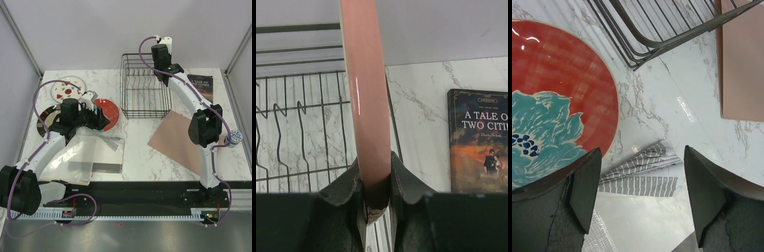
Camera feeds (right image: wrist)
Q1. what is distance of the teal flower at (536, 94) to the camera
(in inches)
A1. 10.2

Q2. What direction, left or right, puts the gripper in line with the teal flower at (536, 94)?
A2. left

